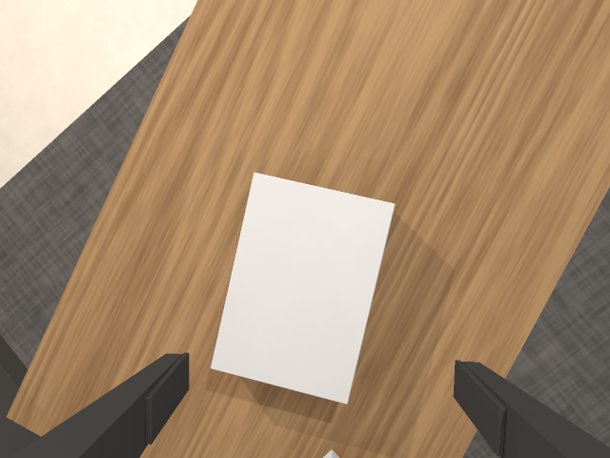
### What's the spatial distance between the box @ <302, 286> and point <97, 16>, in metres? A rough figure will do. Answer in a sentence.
Between the box @ <302, 286> and point <97, 16>, the distance is 1.20 metres.

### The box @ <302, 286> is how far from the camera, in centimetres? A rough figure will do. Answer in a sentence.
The camera is separated from the box @ <302, 286> by 30 centimetres.

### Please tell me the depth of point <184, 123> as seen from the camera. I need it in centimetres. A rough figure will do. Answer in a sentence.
From the lens, point <184, 123> is about 34 centimetres away.

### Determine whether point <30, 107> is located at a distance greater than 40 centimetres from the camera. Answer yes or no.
yes

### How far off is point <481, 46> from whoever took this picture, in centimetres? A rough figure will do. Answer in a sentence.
In camera coordinates, point <481, 46> has a depth of 32 centimetres.

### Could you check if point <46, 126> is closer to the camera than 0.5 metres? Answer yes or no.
no

